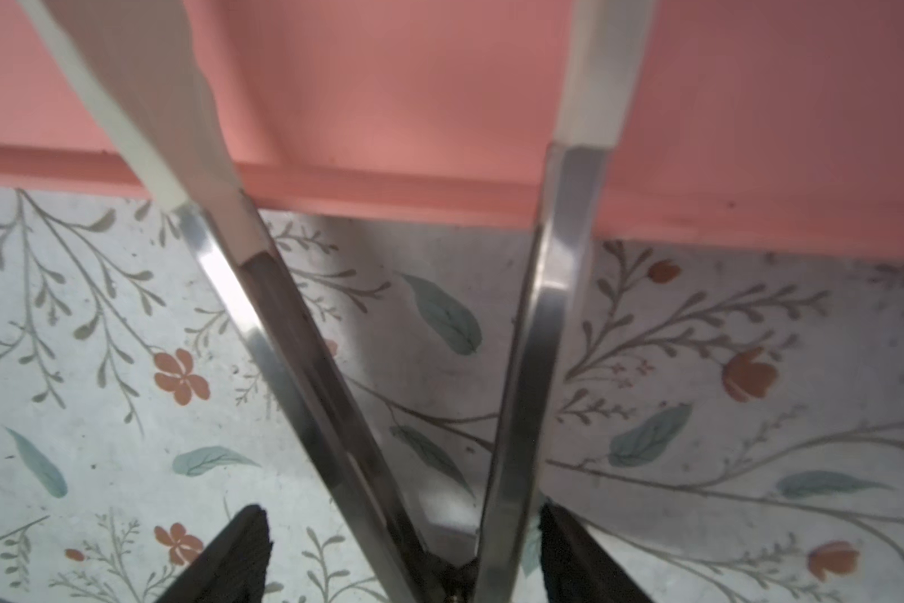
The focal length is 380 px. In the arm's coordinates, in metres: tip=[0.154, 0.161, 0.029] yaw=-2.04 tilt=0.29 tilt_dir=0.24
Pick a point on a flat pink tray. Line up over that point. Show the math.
Flat pink tray: pixel (395, 71)
Where the gripper would land: (414, 476)
Error right in the picture ~ -0.003 m
Error up in the picture ~ 0.099 m
Picture right, in the arm's axes = (cos(yaw), sin(yaw)) = (cos(-2.04), sin(-2.04)) = (-0.452, -0.892)
Picture up, in the arm's axes = (-sin(yaw), cos(yaw)) = (0.892, -0.452)
Move = error right * picture right + error up * picture up = -0.003 * (-0.452, -0.892) + 0.099 * (0.892, -0.452) = (0.090, -0.042) m
Target = tip + move = (0.154, 0.161) + (0.090, -0.042) = (0.244, 0.119) m
Length of the move = sqrt(0.090**2 + (-0.042)**2) = 0.099 m
Lined up to begin with (within 0.02 m)? 0.099 >= 0.02, so no
